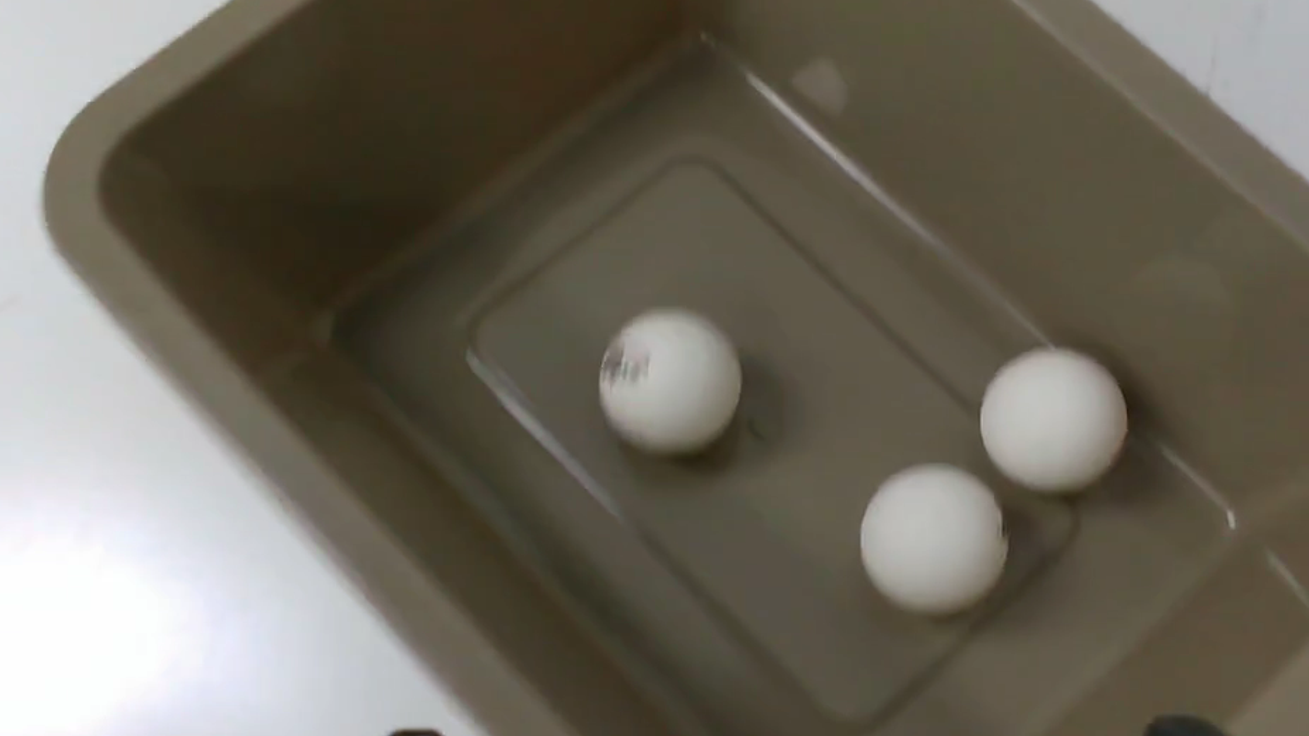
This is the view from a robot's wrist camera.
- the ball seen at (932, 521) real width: 0.04 meters
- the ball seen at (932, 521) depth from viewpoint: 0.35 meters
